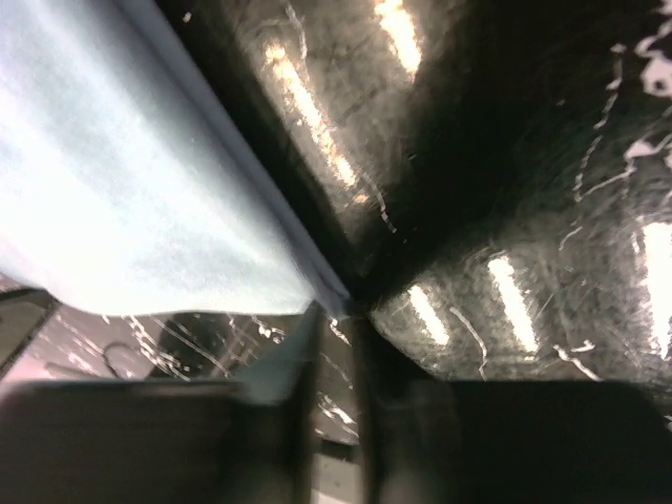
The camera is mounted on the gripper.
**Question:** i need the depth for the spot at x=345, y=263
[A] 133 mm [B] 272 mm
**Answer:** A

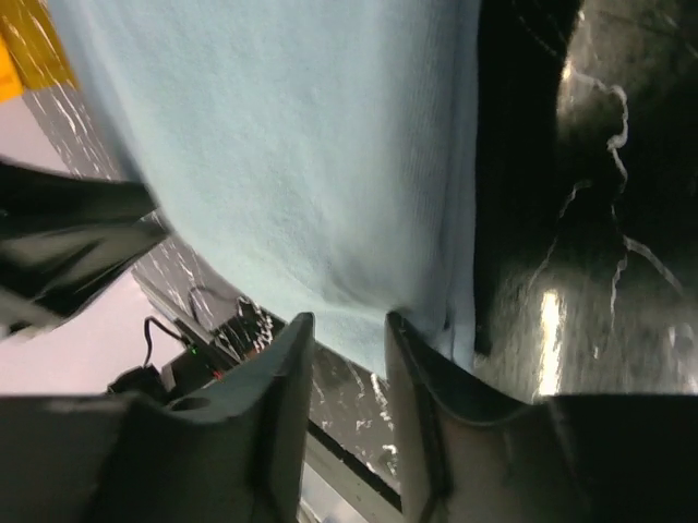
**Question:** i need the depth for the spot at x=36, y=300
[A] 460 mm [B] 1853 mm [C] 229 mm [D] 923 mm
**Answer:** C

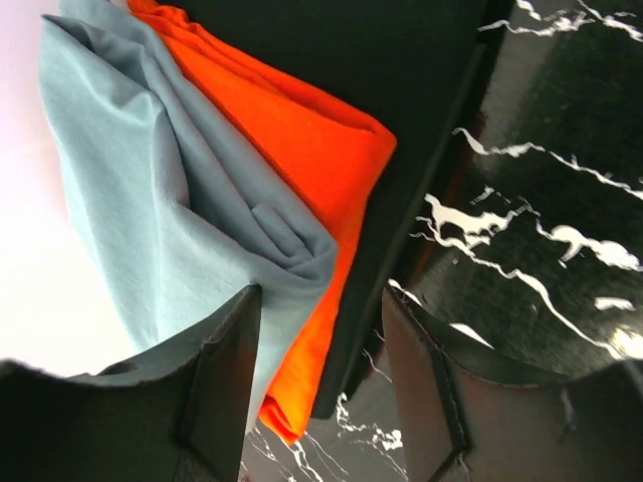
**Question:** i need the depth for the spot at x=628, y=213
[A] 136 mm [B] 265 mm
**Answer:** A

